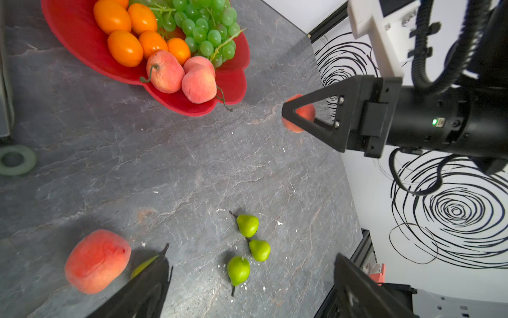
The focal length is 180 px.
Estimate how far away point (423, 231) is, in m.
0.55
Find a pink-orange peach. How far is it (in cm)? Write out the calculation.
Position in the image: (198, 83)
Opposite edges: (183, 92), (213, 77)
Apparent span = √((213 − 183)² + (92 − 77)²) = 34 px
Physical span ≈ 3.9 cm
Depth = focal length × physical span / apparent span = 180 × 3.9 / 34 = 20.6 cm
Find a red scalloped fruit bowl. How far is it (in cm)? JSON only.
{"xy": [67, 14], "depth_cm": 15.9}
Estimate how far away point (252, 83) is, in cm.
37.7
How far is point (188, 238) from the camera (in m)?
0.22
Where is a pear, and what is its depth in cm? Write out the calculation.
Position in the image: (247, 222)
Opposite edges: (238, 226), (258, 226)
Apparent span = 258 − 238 = 20 px
Physical span ≈ 3.0 cm
Depth = focal length × physical span / apparent span = 180 × 3.0 / 20 = 27.0 cm
